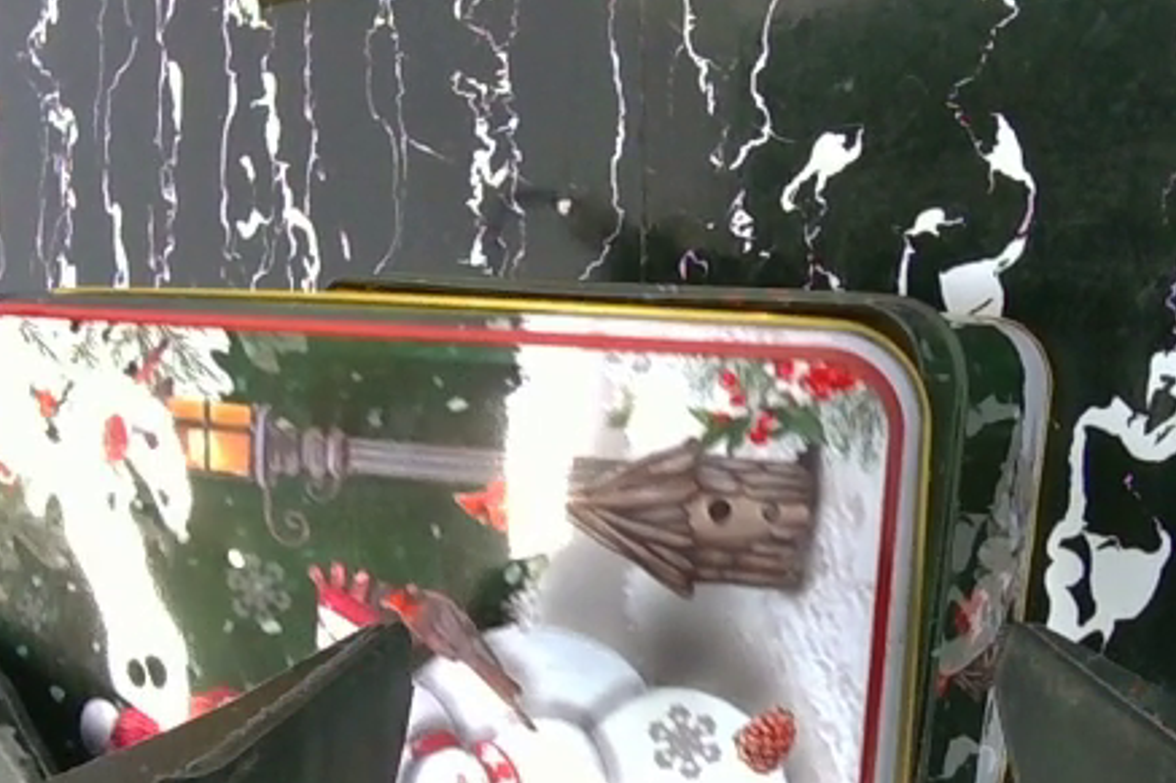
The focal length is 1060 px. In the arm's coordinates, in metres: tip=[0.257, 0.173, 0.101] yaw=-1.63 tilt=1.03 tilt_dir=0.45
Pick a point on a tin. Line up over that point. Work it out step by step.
Tin: pixel (644, 523)
Spot straight below the gripper: (700, 651)
Gap right in the picture ~ -0.002 m
Gap up in the picture ~ 0.019 m
Picture right, in the arm's axes = (cos(yaw), sin(yaw)) = (cos(-1.63), sin(-1.63)) = (-0.059, -0.998)
Picture up, in the arm's axes = (-sin(yaw), cos(yaw)) = (0.998, -0.059)
Move = gap right * picture right + gap up * picture up = -0.002 * (-0.059, -0.998) + 0.019 * (0.998, -0.059) = (0.019, 0.001) m
New position = tip + move = (0.257, 0.173) + (0.019, 0.001) = (0.276, 0.174) m
Length of the move = sqrt(0.019**2 + 0.001**2) = 0.019 m
Lined up to begin with (within 0.02 m)? 0.019 < 0.02, so yes
